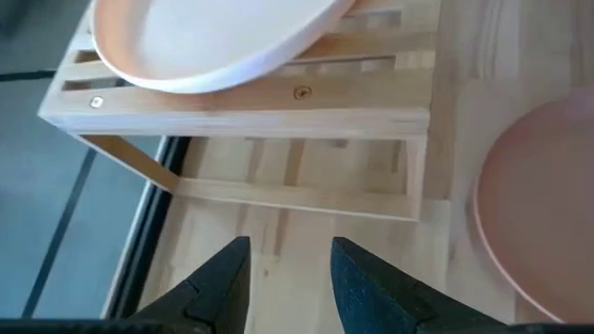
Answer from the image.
> Check: the pale pink round plate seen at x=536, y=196 lies to the left of the end effector? Answer yes or no.
No.
> how much further forward from the fingertips to the pale pink round plate
(Unit: centimeters) A rough figure will do.
15 cm.
